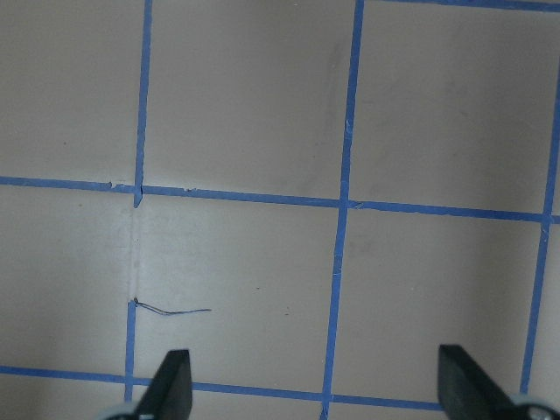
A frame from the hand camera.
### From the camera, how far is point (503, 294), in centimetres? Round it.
Its depth is about 48 cm.

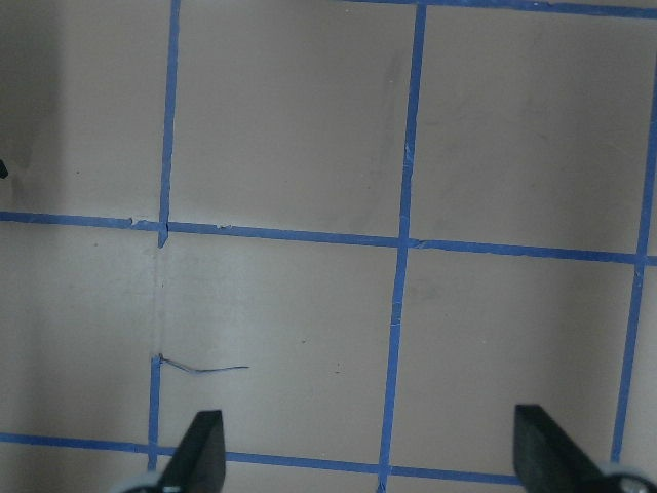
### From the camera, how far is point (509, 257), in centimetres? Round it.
Its depth is about 48 cm.

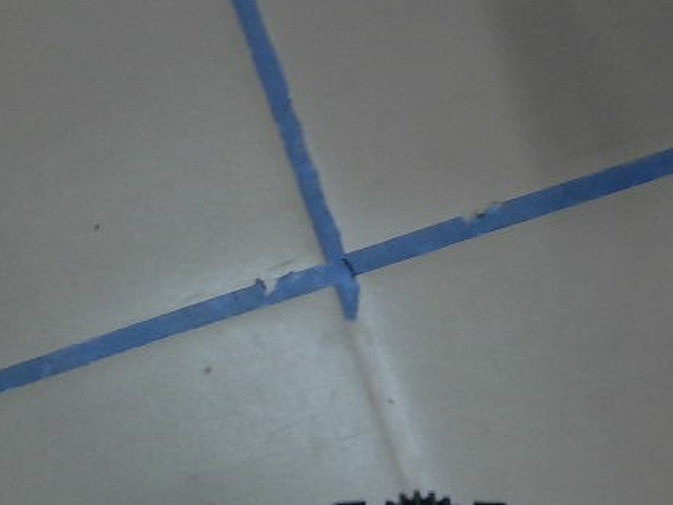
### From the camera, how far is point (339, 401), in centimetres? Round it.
Its depth is about 32 cm.

